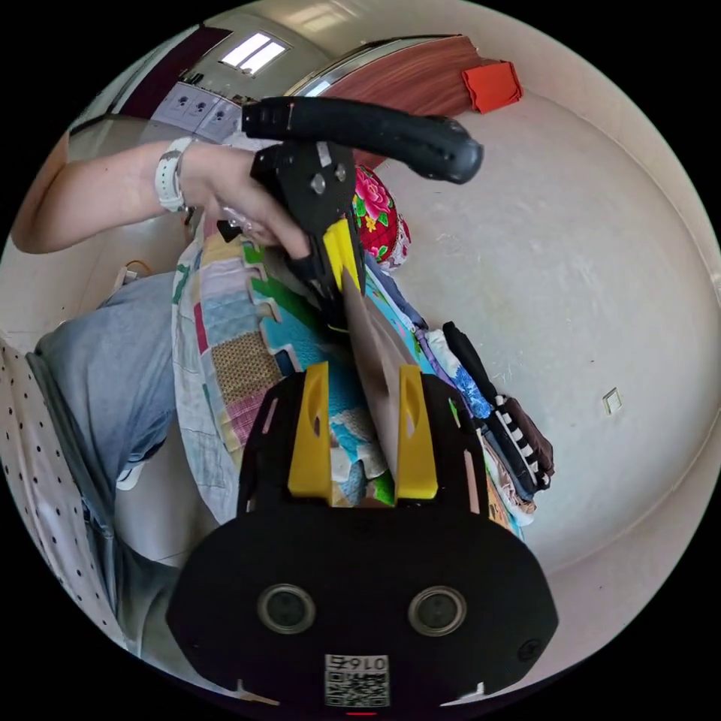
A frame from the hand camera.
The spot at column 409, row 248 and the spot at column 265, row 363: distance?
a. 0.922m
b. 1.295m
b.
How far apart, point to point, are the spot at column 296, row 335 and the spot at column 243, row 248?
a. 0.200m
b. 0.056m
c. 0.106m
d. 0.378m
a.
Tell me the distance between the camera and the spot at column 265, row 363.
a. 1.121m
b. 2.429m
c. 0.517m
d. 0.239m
d.
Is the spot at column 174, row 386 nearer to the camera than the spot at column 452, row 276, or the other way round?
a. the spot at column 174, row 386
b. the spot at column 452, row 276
a.
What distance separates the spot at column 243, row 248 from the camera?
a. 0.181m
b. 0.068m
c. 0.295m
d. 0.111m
c.
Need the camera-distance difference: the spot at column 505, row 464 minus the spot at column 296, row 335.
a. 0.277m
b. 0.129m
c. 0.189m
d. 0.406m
d.
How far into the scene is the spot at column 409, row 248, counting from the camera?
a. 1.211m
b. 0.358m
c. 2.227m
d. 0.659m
a.
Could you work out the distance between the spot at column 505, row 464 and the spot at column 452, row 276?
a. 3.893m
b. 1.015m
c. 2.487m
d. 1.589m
b.
